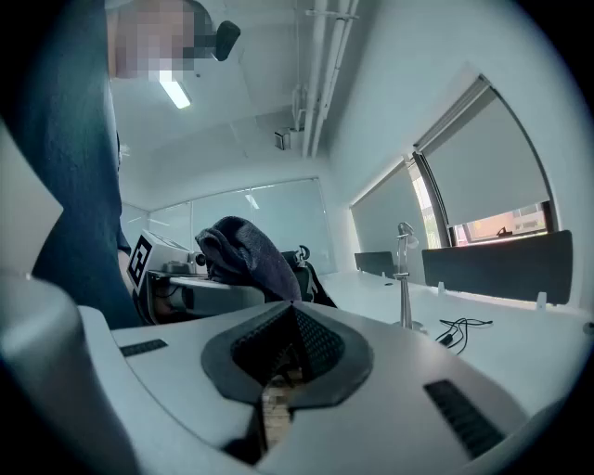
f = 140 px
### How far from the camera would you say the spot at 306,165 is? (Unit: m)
Maybe 2.315 m.

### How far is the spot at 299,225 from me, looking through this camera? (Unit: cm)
Depth: 221.1 cm.

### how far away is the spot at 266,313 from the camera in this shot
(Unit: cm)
Roughly 8.6 cm from the viewpoint.

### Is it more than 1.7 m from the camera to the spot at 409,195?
no

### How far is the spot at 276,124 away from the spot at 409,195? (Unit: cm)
I'd say 249.0 cm.

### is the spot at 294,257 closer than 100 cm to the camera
no

